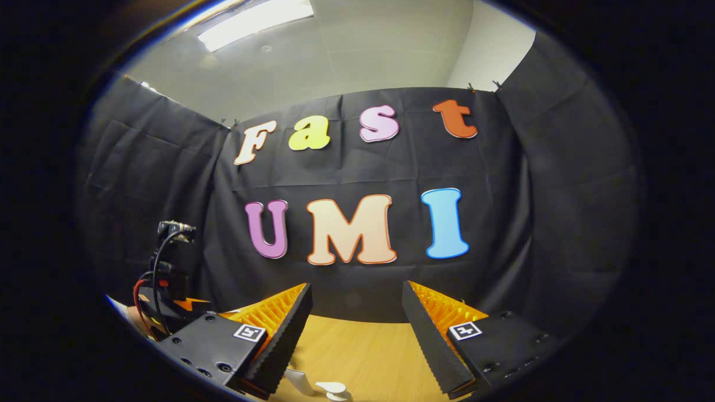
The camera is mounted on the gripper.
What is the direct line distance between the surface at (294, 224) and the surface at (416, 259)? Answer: 539 millimeters.
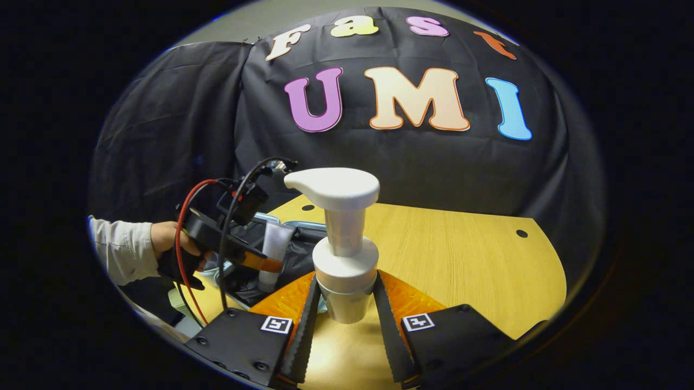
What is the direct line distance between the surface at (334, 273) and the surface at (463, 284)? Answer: 374 millimeters.
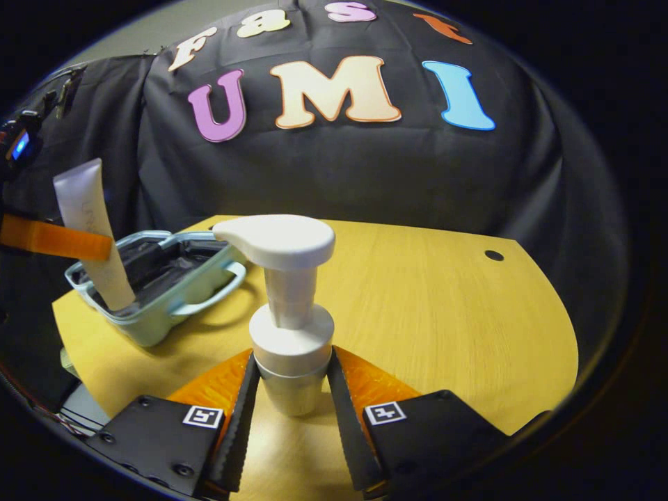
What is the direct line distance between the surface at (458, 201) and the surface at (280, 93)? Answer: 656 millimeters.
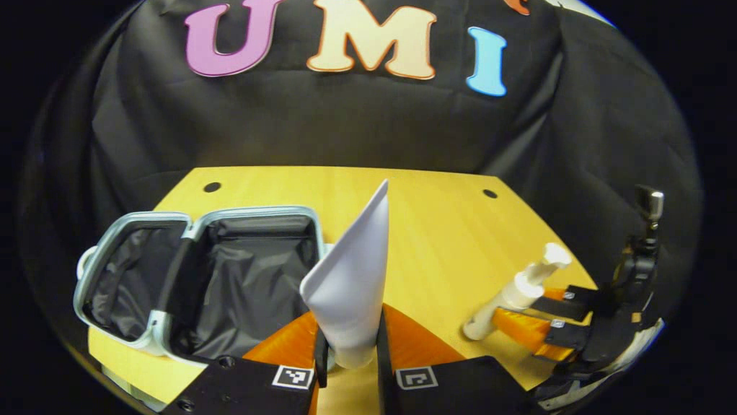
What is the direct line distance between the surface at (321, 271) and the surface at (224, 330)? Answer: 302 millimeters.
